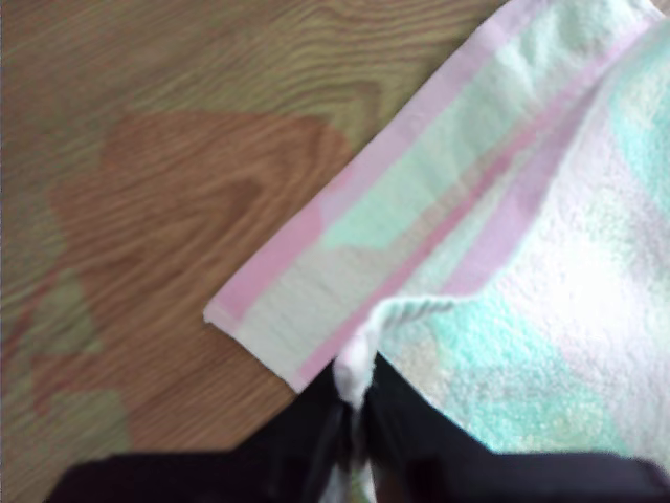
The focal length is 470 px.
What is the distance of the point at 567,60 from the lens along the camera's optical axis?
0.196 meters

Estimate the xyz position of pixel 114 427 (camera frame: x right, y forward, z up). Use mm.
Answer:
(-81, 169, -60)

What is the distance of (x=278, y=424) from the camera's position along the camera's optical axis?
0.089 metres

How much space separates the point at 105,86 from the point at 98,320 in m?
0.089

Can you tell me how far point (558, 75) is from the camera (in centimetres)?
19.5

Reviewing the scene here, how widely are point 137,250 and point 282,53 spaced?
0.095 m

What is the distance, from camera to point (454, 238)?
18.0 cm

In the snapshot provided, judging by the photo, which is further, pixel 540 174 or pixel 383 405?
pixel 540 174

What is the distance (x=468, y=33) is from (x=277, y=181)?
3.95 inches

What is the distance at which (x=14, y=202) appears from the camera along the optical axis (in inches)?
6.90

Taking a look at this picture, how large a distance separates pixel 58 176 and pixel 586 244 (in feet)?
0.657

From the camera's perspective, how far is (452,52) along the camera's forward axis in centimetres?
19.5

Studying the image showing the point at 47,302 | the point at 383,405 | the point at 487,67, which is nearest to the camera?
the point at 383,405

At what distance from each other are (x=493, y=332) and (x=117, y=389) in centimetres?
13.7

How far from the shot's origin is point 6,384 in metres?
0.168

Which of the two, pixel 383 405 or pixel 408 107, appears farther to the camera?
pixel 408 107

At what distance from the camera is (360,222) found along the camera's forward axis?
183 mm

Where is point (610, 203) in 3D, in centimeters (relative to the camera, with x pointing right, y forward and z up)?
(10.4, 18.4, 2.1)

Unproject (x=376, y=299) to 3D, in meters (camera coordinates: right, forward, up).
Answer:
(0.013, 0.180, -0.016)

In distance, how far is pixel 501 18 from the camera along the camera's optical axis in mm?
197

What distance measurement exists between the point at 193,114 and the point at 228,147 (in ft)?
0.061

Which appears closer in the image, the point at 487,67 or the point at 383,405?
the point at 383,405

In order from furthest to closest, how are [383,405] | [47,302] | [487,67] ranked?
1. [487,67]
2. [47,302]
3. [383,405]
